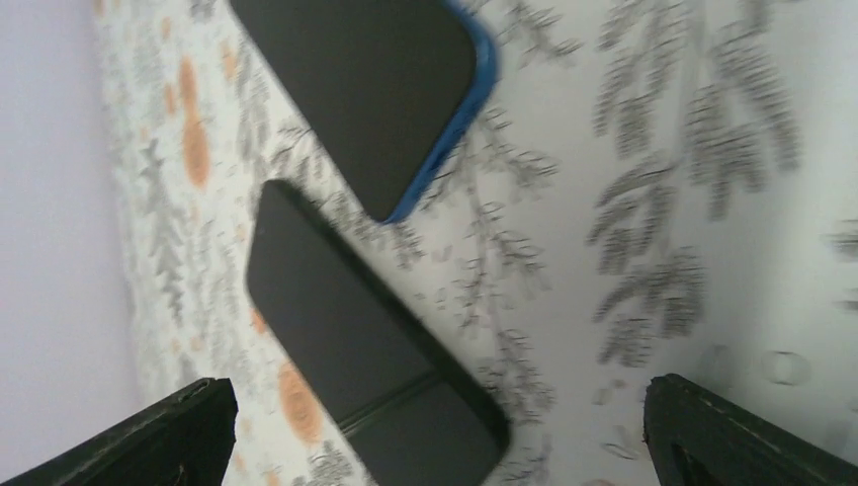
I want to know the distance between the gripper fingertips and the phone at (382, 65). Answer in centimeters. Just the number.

9.8

